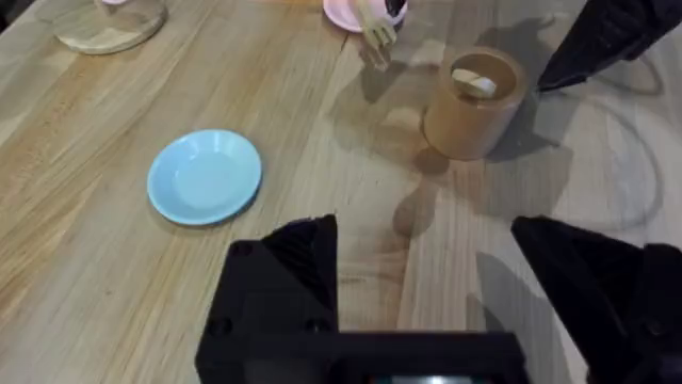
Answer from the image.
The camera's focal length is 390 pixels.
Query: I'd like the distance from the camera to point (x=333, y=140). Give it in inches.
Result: 12.0
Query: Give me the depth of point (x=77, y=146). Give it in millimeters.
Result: 301
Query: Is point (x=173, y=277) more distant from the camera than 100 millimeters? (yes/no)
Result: Yes.
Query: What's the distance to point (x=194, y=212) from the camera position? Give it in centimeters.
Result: 26.5
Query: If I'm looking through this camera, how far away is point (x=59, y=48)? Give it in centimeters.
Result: 35.6
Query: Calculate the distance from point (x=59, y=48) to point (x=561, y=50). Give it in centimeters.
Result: 41.0
